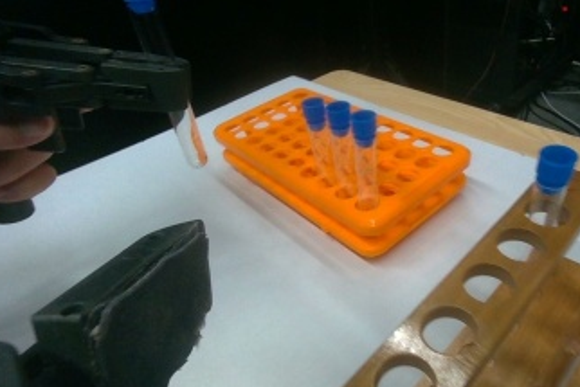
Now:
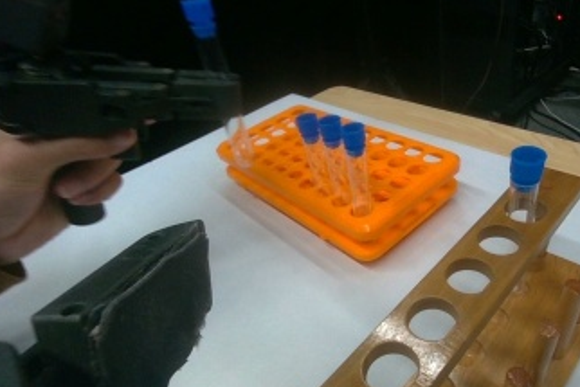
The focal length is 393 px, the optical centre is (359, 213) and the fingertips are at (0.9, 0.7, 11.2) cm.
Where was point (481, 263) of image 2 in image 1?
[500, 269]
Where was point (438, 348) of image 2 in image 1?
[456, 363]
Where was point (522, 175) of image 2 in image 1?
[549, 177]
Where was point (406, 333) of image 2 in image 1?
[421, 345]
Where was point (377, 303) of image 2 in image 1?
[381, 302]
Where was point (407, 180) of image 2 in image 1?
[416, 174]
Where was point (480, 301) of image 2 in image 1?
[500, 311]
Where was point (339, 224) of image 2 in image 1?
[342, 217]
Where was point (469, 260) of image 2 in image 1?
[487, 265]
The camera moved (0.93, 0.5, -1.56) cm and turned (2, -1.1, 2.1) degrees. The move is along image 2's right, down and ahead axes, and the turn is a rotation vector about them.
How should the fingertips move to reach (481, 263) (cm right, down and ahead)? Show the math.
Match in image 1: (500, 269)
Lens distortion: small
Corrected for the turn = (500, 269) rotated by (-2, 1.1, -2.1) degrees = (512, 278)
Shift in x = 512 − 481 = 31 px
Pixels from centre = 512 − 359 = 153 px
Depth = (focal length × move right − pixels from centre × move ahead) / shift = (393 × 0.93 − 153 × (-1.56)) / 31 = (365.49 − (-238.68)) / 31 = 604.17 / 31 = 19.5 cm
Right of the camera = (x − centre x) × depth / focal length = (481 − 359) × 19.5 / 393 = 6.1 cm
Down from the camera = (y − centre y) × depth / focal length = (263 − 213) × 19.5 / 393 = 2.5 cm
Offset = (right, down, depth) − fingertips = (6.1, 2.5, 19.5) − (0.9, 0.7, 11.2) = (5.2, 1.8, 8.3) cm
Is that point where the fingertips would close? no
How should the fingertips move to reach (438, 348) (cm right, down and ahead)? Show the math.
Match in image 1: (456, 363)
Lens distortion: small
Corrected for the turn = (456, 363) rotated by (-2, 1.1, -2.1) degrees = (471, 376)
Shift in x = 471 − 438 = 33 px
Pixels from centre = 471 − 359 = 112 px
Depth = (focal length × move right − pixels from centre × move ahead) / shift = (393 × 0.93 − 112 × (-1.56)) / 33 = (365.49 − (-174.72)) / 33 = 540.21 / 33 = 16.4 cm
Right of the camera = (x − centre x) × depth / focal length = (438 − 359) × 16.4 / 393 = 3.3 cm
Down from the camera = (y − centre y) × depth / focal length = (348 − 213) × 16.4 / 393 = 5.6 cm
Offset = (right, down, depth) − fingertips = (3.3, 5.6, 16.4) − (0.9, 0.7, 11.2) = (2.4, 4.9, 5.2) cm
Is that point where the fingertips would close? no
